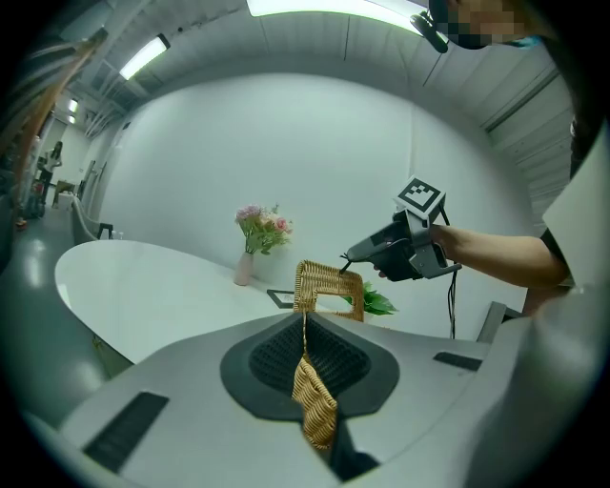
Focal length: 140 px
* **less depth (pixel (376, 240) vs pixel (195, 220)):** pixel (376, 240)
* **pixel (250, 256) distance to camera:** 20.8 inches
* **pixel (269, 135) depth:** 27.2 inches
